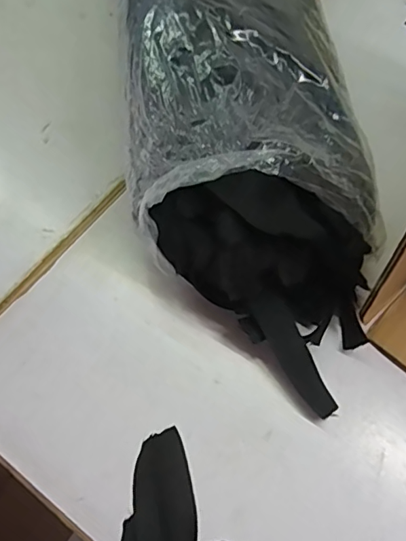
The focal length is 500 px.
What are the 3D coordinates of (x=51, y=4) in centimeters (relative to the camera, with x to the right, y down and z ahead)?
(-19.2, -33.9, 65.1)

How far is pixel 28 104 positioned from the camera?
1.872ft

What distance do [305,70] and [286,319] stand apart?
198 mm

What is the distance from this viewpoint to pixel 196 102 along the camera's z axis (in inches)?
14.56

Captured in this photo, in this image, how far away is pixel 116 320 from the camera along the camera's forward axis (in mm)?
439

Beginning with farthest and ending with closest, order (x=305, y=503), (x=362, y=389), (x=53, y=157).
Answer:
(x=53, y=157) → (x=362, y=389) → (x=305, y=503)

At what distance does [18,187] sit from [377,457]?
0.421 meters

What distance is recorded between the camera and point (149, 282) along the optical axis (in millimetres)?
452

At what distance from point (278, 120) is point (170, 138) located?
0.079 metres

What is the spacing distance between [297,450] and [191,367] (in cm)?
10.6

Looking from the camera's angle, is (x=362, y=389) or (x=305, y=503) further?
(x=362, y=389)

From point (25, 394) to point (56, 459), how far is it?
6.2cm

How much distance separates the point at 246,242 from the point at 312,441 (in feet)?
0.536

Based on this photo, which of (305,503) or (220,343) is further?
(220,343)

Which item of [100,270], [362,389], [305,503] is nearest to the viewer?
[305,503]

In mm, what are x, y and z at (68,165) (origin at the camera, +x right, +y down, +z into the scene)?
(-141, -109, 533)

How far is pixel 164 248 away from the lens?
414 mm

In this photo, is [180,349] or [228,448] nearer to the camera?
[228,448]

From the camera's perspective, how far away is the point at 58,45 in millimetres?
620

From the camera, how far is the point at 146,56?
39.7 cm

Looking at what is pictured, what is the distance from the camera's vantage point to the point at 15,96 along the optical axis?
0.578 m

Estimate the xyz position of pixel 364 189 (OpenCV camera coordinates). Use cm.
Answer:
(11.9, -6.0, 36.8)

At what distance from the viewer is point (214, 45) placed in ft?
1.235
